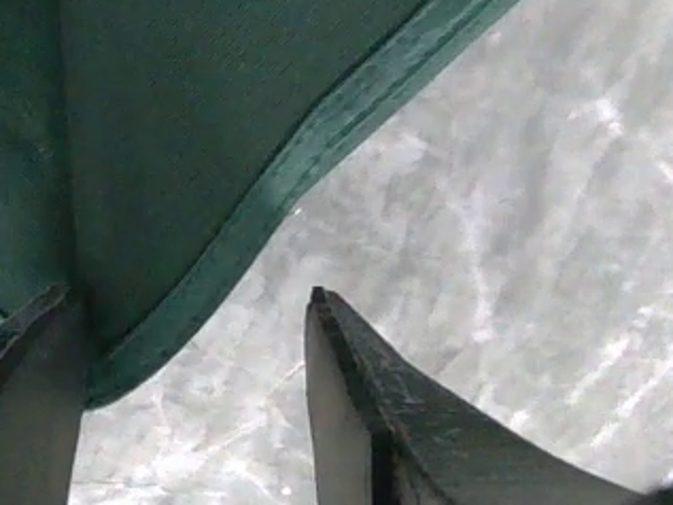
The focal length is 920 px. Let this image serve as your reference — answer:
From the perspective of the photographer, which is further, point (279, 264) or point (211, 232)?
point (279, 264)

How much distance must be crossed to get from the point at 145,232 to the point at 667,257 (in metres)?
0.12

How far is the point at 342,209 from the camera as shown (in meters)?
0.18

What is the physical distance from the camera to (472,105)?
0.17 m

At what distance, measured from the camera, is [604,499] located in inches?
2.71

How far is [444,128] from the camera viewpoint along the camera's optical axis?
0.570ft

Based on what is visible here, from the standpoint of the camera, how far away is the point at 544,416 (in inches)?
9.10

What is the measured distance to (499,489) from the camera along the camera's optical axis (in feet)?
0.24

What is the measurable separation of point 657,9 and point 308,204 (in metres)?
0.07

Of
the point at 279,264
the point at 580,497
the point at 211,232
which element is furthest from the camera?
the point at 279,264

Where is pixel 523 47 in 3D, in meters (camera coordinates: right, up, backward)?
(0.033, 0.037, -0.170)

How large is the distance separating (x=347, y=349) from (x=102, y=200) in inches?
2.23

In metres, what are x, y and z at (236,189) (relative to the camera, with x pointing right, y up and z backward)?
(-0.017, 0.010, -0.150)

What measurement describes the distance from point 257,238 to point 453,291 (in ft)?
0.19

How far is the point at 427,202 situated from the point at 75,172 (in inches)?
2.77

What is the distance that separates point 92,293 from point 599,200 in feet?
0.35

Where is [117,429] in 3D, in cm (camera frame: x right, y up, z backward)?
(-4.5, -3.6, -18.7)

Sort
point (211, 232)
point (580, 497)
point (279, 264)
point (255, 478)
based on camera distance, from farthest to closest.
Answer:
point (255, 478), point (279, 264), point (211, 232), point (580, 497)

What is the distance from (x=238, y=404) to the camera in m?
0.20

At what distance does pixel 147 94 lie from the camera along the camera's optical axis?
0.459 feet

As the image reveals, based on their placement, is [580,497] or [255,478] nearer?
[580,497]

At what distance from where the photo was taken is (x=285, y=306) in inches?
7.26
